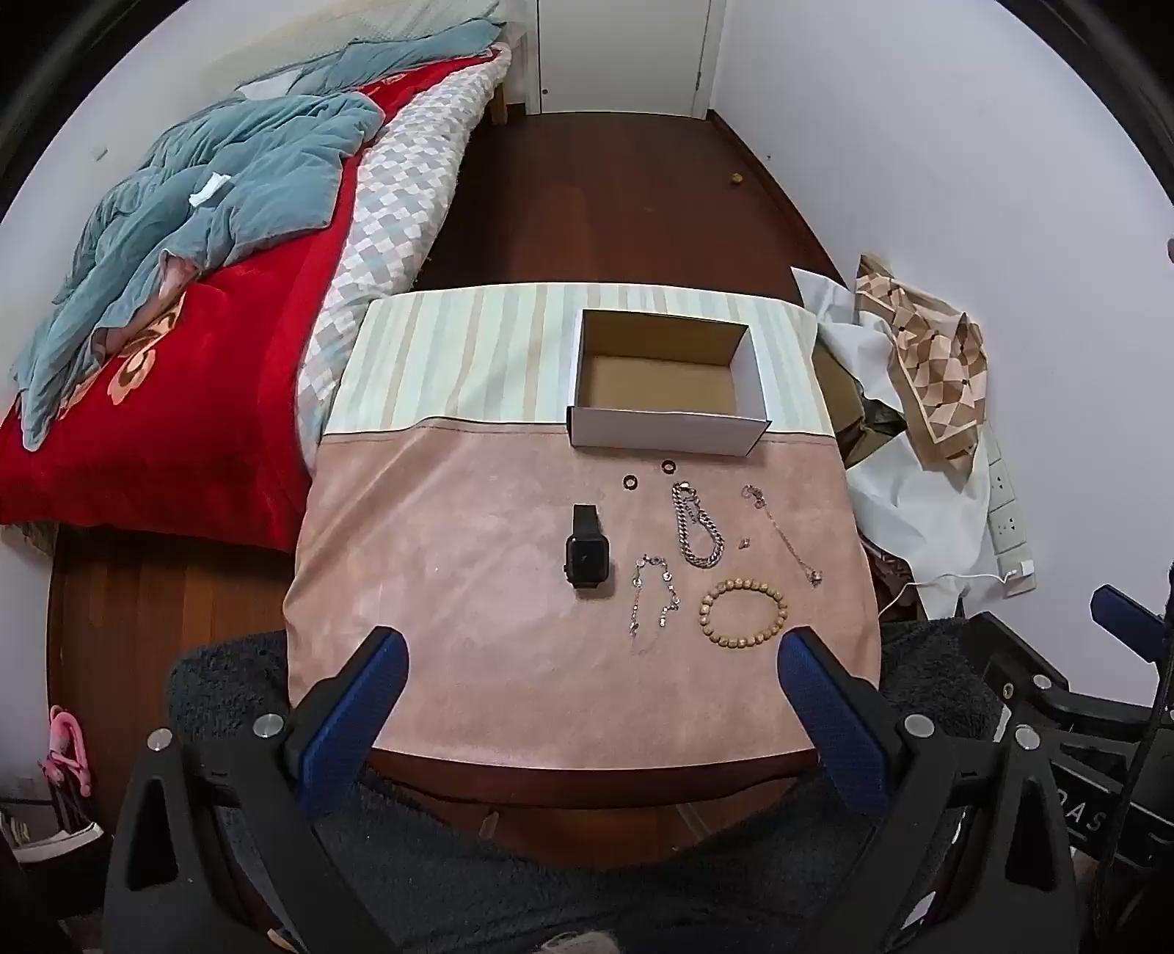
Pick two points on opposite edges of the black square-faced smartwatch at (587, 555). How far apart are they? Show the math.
Physical size ≈ 7.4 cm
Edges: (587, 504), (587, 589)
Apparent size = 589 - 504 = 85 px
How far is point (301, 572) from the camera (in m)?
0.370
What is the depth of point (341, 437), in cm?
43.6
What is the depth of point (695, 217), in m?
1.305
